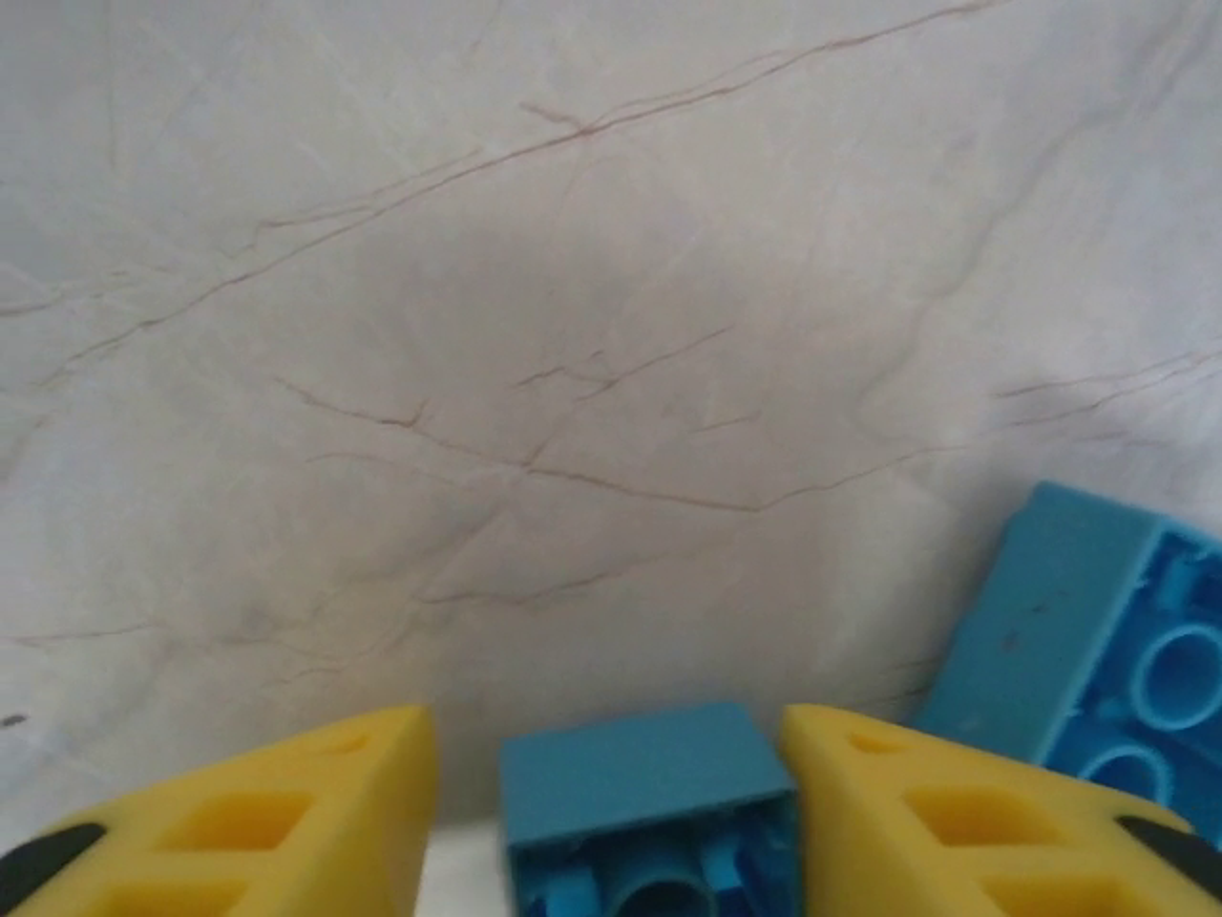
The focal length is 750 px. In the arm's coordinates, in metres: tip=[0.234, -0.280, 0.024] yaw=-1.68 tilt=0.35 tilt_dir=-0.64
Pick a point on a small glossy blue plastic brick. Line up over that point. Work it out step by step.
Small glossy blue plastic brick: at (646, 812)
Spot straight below the gripper: (606, 744)
Gap right in the picture: about 0.001 m
Gap up in the picture: about 0.001 m
Picture right, in the arm's axes = (cos(yaw), sin(yaw)) = (cos(-1.68), sin(-1.68)) = (-0.109, -0.994)
Picture up, in the arm's axes = (-sin(yaw), cos(yaw)) = (0.994, -0.109)
Move = gap right * picture right + gap up * picture up = 0.001 * (-0.109, -0.994) + 0.001 * (0.994, -0.109) = (0.001, -0.001) m
New position = tip + move = (0.234, -0.280) + (0.001, -0.001) = (0.235, -0.281) m
Length of the move = sqrt(0.001^2 + (-0.001)^2) = 0.001 m
Already lined up (within 0.02 m)? 0.001 < 0.02, so yes
